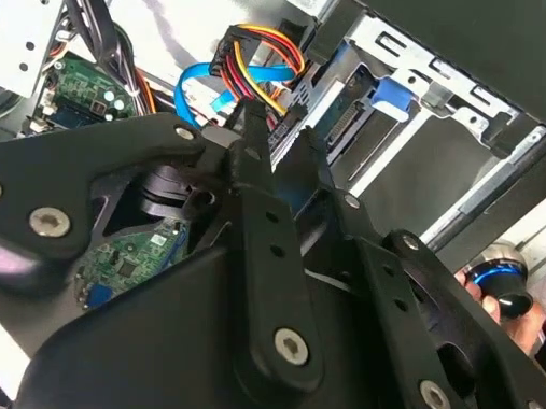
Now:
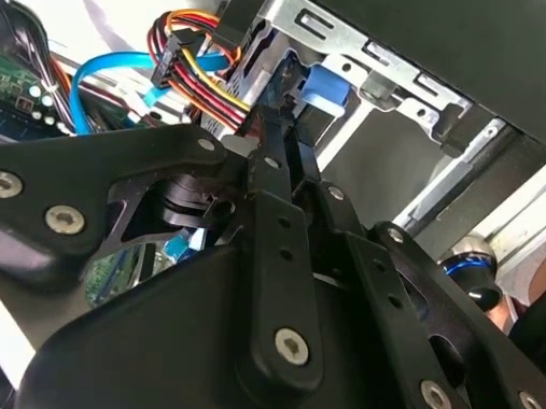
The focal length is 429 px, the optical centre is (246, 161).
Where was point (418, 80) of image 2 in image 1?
[474, 91]
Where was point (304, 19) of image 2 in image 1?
[383, 40]
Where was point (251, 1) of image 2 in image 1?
[341, 25]
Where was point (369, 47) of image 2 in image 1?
[435, 64]
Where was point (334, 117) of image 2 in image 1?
[397, 122]
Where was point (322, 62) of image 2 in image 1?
[391, 75]
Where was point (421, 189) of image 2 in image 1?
[468, 189]
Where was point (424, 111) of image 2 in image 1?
[476, 118]
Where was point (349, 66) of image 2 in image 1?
[414, 78]
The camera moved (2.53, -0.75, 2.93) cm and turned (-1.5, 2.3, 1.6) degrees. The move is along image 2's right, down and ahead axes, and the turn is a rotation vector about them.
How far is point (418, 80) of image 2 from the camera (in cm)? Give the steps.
Match in image 1: (474, 91)
Lens distortion: small
Corrected for the turn = (474, 91) rotated by (1.5, -2.3, -1.6) degrees = (451, 75)
Disparity in x = 451 − 418 = 33 px
Pixels from centre = 451 − 246 = 205 px
Depth = (focal length × move right − pixels from centre × move ahead) ÷ disparity = (429 × 2.53 − 205 × 2.93) ÷ 33 = (1085.37 − 600.65) ÷ 33 = 484.72 ÷ 33 = 14.7 cm
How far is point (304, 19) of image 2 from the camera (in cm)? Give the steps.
Match in image 1: (383, 40)
Lens distortion: small
Corrected for the turn = (383, 40) rotated by (1.5, -2.3, -1.6) degrees = (362, 26)
Disparity in x = 362 − 304 = 58 px
Pixels from centre = 362 − 246 = 116 px
Depth = (focal length × move right − pixels from centre × move ahead) ÷ disparity = (429 × 2.53 − 116 × 2.93) ÷ 58 = (1085.37 − 339.88) ÷ 58 = 745.49 ÷ 58 = 12.9 cm
